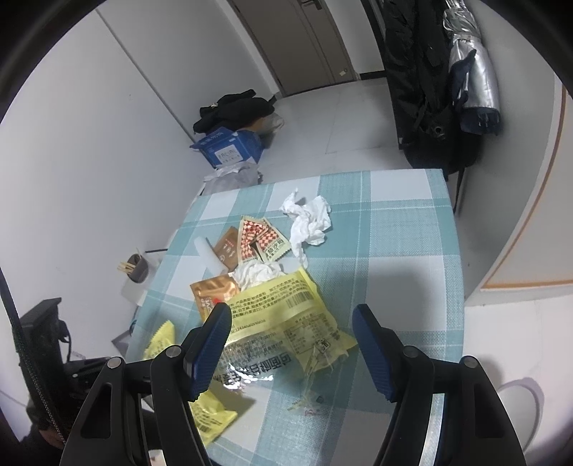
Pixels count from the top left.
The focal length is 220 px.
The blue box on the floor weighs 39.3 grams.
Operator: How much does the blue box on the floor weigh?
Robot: The blue box on the floor weighs 39.3 grams.
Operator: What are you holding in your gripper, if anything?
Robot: Nothing that can be seen
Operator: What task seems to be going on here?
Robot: You seem to be clearing used wrappers and tissues off a table.
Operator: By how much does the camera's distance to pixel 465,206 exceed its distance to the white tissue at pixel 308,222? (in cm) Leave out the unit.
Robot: 21.2
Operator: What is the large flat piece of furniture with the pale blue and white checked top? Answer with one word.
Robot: Table
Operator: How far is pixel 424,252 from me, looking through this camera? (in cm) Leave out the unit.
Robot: 18.3
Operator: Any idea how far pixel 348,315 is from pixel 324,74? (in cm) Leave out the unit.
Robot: 242.4
